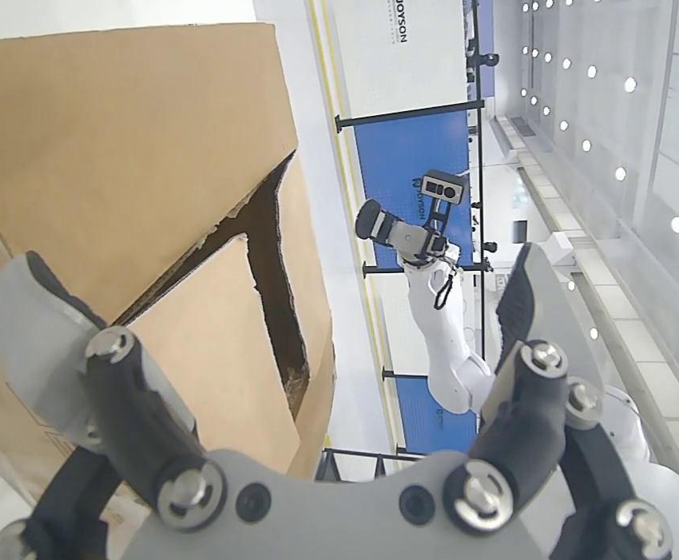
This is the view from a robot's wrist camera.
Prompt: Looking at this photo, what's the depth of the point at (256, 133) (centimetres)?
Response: It's about 28.3 cm away.

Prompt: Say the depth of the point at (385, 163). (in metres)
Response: 3.213 m.

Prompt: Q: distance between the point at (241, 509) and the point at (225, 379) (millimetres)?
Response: I'd say 197 mm.

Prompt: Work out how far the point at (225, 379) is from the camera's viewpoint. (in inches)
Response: I'd say 9.8 in.

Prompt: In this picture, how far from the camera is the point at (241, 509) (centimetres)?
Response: Somewhere near 6.1 cm.

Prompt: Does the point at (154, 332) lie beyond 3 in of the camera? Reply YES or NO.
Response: YES

